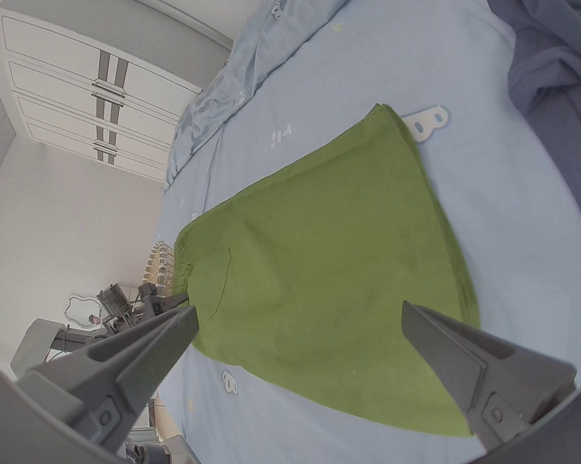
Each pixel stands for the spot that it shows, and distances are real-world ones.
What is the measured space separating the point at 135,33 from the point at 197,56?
0.42m

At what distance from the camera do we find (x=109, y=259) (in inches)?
98.09

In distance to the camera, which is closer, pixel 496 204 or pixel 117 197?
pixel 496 204

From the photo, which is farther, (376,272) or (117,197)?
(117,197)

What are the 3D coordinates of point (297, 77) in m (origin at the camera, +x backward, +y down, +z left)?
(-0.346, -0.282, -0.013)

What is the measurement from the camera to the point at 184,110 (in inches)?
46.57

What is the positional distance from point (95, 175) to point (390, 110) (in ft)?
9.80

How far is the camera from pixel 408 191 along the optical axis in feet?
0.55

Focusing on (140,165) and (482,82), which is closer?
(482,82)

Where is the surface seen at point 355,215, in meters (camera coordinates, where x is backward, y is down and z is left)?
(-0.203, -0.014, -0.061)

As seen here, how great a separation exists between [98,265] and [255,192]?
10.954ft

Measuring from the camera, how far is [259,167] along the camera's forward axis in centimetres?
37.3

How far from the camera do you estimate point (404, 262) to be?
158 mm

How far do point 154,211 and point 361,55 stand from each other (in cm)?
296.3

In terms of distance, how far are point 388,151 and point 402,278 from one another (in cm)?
11.2

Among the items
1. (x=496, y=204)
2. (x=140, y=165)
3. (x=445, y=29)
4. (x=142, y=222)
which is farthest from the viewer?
(x=142, y=222)

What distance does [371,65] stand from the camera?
0.22 m

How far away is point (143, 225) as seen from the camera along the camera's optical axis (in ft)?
8.40

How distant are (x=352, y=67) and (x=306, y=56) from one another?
0.16 metres

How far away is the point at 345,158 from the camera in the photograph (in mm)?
217

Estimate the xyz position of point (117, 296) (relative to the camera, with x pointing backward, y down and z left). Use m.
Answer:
(-0.409, 0.153, 0.375)

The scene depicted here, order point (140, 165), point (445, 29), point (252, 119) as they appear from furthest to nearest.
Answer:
point (140, 165) > point (252, 119) > point (445, 29)

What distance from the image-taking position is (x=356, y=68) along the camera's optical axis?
0.24 m
